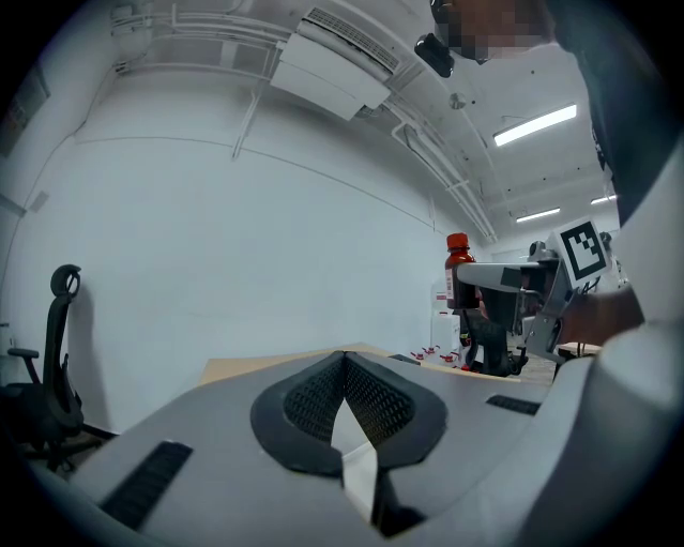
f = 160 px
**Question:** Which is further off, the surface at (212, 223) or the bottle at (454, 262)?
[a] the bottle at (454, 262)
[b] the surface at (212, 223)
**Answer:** b

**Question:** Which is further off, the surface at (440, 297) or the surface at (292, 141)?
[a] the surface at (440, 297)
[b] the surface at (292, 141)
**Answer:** a

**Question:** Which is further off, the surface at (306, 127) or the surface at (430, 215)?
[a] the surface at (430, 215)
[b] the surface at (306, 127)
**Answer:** a

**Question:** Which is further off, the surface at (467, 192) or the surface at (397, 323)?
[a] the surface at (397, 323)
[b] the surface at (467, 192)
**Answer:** b

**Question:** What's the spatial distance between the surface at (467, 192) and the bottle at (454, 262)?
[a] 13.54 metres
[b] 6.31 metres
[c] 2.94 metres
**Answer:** c

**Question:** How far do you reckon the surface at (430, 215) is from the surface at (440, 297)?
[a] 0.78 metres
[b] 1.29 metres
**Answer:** b

